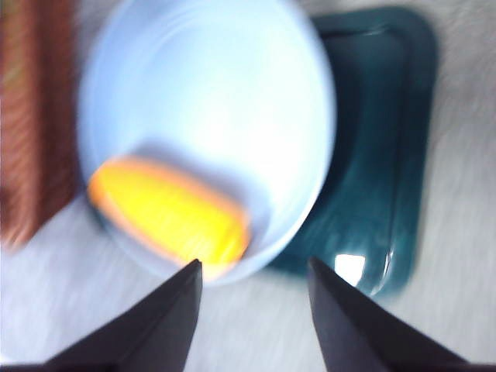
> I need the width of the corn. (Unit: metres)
0.059 m
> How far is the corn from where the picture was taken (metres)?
0.220 m
